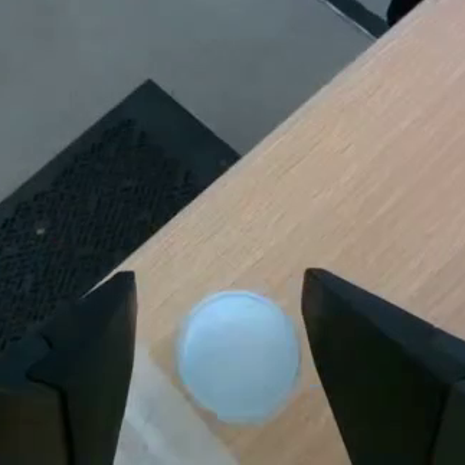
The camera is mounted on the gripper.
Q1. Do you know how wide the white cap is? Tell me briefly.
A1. Looks like 0.025 metres.

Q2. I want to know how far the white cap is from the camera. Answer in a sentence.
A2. That's 0.098 metres.

